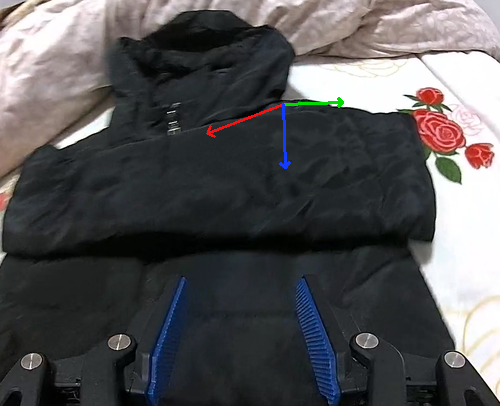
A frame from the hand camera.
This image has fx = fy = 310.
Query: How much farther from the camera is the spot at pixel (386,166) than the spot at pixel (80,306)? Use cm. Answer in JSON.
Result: {"answer_cm": 3.8}
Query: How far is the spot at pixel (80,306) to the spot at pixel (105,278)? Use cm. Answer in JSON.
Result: {"answer_cm": 3.9}
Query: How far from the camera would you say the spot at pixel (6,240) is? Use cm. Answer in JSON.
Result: {"answer_cm": 29.3}
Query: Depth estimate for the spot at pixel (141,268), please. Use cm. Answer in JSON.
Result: {"answer_cm": 27.1}
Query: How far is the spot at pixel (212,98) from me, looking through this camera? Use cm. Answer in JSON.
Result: {"answer_cm": 38.2}
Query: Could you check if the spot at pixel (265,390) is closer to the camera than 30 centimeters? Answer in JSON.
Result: {"answer": true}
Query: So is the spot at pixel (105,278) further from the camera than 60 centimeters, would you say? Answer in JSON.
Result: {"answer": false}
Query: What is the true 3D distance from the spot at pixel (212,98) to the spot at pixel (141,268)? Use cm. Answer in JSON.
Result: {"answer_cm": 23.4}
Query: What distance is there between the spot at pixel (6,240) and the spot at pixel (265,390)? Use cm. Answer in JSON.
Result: {"answer_cm": 34.8}
